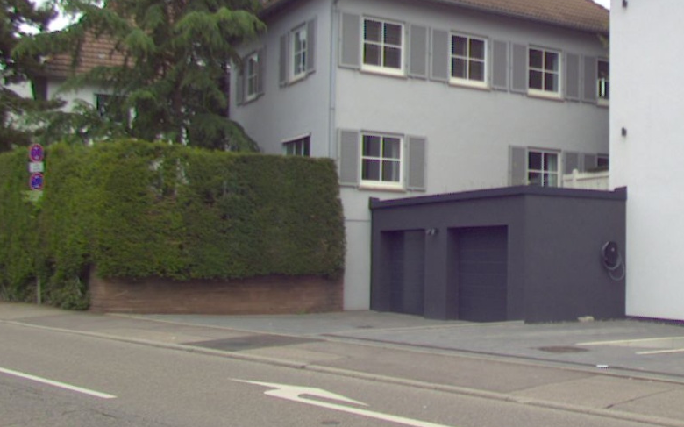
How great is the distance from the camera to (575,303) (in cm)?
1671

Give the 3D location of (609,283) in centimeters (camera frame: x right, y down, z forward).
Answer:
(542, 140, 1715)

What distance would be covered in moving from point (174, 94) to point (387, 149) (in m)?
6.65

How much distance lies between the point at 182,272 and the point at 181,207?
1.40 metres

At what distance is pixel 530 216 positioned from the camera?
53.7 feet

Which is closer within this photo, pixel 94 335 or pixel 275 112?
pixel 94 335

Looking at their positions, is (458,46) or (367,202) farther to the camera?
(458,46)

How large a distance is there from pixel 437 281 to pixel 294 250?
366cm

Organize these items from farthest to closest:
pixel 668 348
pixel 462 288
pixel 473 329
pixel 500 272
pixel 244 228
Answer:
pixel 244 228, pixel 462 288, pixel 500 272, pixel 473 329, pixel 668 348

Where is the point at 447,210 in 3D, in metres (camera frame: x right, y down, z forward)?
(2.35, -0.05, 19.22)

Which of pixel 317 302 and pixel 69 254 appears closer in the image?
pixel 69 254

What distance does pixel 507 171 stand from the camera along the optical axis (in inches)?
962

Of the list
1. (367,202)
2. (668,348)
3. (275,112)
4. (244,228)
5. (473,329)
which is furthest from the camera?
(275,112)

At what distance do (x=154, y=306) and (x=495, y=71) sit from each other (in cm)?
1101

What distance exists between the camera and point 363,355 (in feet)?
38.5

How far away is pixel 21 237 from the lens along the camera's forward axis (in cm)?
2235

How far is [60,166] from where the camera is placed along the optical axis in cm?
2125

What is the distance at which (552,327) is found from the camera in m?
15.5

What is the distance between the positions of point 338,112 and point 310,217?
9.35ft

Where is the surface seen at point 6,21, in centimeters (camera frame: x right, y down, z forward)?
(-1073, -612, 3122)

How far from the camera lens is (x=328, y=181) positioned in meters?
21.7

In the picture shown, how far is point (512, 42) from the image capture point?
24751 mm

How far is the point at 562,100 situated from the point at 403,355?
1561 cm
